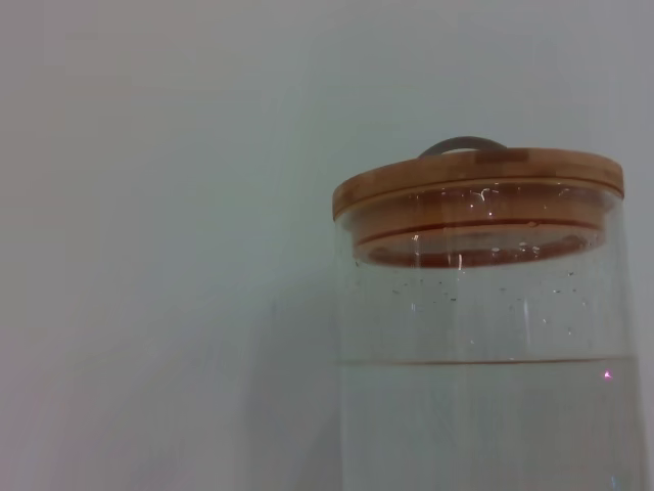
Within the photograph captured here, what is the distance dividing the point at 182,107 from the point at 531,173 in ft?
0.885

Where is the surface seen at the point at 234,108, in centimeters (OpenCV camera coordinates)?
(-6.2, -10.1, 45.4)

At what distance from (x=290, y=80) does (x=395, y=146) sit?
93mm

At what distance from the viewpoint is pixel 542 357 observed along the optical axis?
29.1 cm

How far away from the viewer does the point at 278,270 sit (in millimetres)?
438

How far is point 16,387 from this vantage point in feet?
1.311

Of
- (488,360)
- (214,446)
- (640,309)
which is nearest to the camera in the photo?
(488,360)

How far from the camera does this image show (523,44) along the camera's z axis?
50.2 cm

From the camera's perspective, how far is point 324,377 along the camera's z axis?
43.0cm

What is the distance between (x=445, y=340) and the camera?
29.8 cm

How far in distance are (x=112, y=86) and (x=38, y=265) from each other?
135 mm

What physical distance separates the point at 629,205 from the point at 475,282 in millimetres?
275

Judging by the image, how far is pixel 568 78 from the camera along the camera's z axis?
504 millimetres

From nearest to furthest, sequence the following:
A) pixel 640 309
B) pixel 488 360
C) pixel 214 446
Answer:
pixel 488 360 < pixel 214 446 < pixel 640 309

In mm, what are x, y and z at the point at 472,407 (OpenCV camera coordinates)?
(70, 74, 289)

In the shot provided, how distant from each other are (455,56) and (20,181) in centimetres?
33.1

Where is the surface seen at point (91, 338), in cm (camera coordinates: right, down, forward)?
(-15.0, 5.9, 41.1)

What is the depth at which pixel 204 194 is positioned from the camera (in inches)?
17.32

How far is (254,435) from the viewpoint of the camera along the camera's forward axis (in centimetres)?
41.7

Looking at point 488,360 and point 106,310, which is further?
point 106,310

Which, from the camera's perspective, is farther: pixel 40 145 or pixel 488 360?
pixel 40 145

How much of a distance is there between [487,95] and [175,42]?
24.1cm

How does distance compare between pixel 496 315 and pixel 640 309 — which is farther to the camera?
pixel 640 309
